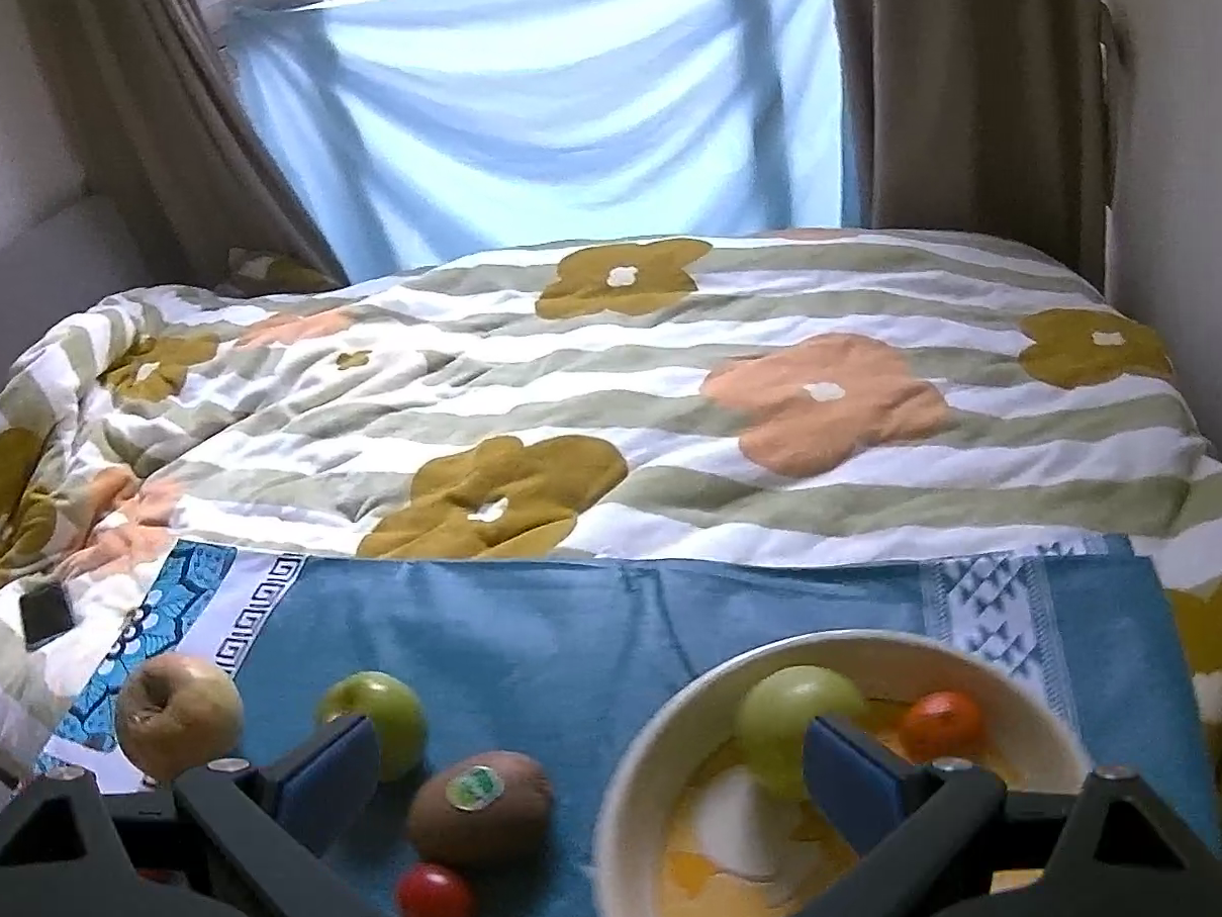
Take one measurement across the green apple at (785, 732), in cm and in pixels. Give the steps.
Physical size ≈ 5.1 cm
Opposite edges: (755, 776), (828, 670)
Size in pixels = √((828 - 755)² + (776 - 670)²) = 129 px
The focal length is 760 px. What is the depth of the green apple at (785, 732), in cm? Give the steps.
Distance = focal length · physical size / size in pixels = 760 · 5.1 / 129 = 30.0 cm
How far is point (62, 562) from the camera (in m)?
0.921
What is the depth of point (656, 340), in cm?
101.0
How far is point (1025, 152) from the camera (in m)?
1.086
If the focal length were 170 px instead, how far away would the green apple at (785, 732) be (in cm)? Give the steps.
Distance = focal length · physical size / size in pixels = 170 · 5.1 / 129 = 6.7 cm
